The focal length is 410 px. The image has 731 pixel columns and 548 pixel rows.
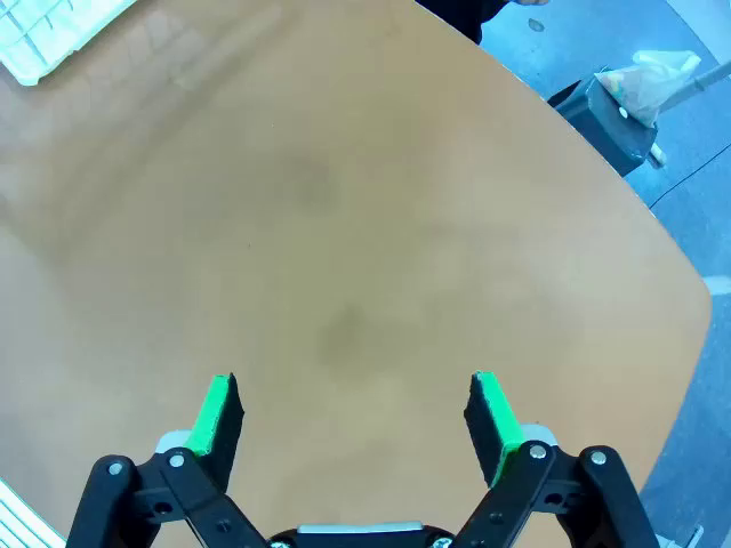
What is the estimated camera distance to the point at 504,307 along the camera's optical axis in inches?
12.67

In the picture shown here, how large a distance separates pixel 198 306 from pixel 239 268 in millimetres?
41

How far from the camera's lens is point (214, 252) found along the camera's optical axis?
0.287 metres

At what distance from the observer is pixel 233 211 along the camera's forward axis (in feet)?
0.960

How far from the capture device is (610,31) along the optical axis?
141.8cm

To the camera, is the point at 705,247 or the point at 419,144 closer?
the point at 419,144

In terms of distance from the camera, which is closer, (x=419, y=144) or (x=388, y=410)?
(x=388, y=410)

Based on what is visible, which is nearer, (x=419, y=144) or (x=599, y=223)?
(x=419, y=144)

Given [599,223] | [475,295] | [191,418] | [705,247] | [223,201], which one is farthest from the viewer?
[705,247]

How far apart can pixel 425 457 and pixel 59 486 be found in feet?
0.998

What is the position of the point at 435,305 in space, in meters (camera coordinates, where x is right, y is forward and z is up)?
(0.053, 0.312, -0.018)

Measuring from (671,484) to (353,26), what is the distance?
1.724 meters

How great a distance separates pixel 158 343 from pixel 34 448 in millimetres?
156

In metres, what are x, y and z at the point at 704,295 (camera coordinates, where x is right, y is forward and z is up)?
(0.402, 0.375, -0.015)

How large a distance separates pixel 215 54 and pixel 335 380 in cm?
28.8

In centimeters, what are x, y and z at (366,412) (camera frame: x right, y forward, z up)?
(0.0, 29.4, -9.6)

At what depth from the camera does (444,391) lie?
12.04 inches

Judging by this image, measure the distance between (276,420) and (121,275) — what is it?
159 millimetres

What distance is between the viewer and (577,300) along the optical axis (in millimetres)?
336

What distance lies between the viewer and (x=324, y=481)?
0.928ft

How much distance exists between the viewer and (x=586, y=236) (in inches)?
13.58

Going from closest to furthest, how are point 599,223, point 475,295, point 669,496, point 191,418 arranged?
point 191,418
point 475,295
point 599,223
point 669,496

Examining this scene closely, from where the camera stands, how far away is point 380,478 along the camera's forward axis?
0.290 meters
